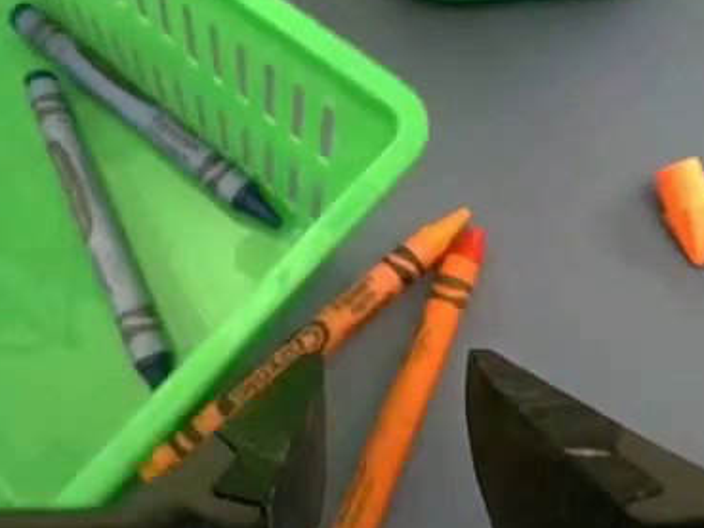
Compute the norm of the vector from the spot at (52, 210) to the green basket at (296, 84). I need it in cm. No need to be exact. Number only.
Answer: 8
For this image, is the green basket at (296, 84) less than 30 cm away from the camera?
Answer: Yes.
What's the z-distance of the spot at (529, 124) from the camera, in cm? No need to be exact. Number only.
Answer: 16
